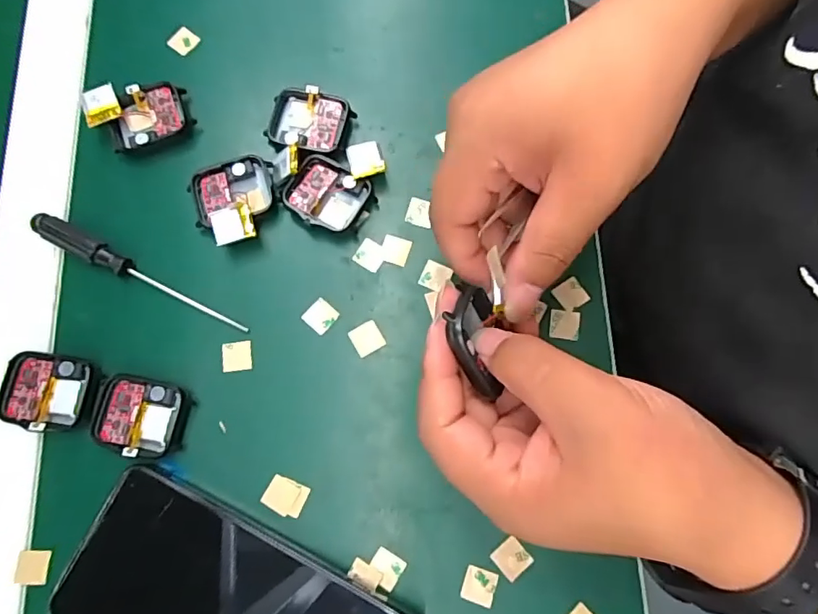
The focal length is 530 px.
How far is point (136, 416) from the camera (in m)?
0.263
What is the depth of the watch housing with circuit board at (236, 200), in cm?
29.0
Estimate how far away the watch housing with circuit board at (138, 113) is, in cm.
30.3
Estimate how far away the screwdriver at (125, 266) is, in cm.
28.4
